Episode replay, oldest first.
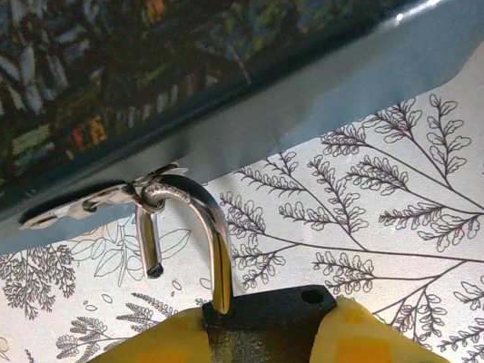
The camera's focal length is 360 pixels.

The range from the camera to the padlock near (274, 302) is 9 cm.
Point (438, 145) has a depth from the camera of 10 cm.
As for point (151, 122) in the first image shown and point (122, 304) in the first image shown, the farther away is point (122, 304) in the first image shown.
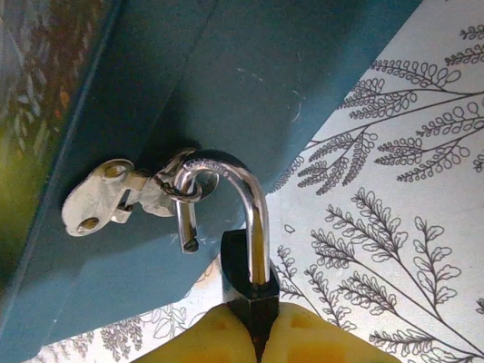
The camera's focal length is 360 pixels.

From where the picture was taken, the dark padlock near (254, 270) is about 8 cm away.
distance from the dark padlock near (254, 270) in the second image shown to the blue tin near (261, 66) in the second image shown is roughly 5 cm
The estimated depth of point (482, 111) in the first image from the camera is 9 cm.
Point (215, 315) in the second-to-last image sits 9 cm from the camera.
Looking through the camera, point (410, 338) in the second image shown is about 9 cm away.
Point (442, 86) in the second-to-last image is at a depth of 10 cm.
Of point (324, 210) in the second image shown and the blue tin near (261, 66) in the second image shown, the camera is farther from point (324, 210) in the second image shown.
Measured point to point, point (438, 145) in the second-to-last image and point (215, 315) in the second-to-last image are 8 cm apart.
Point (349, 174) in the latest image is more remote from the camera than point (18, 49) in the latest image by 3 cm.
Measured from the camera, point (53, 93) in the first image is 7 cm away.
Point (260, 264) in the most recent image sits 8 cm from the camera.
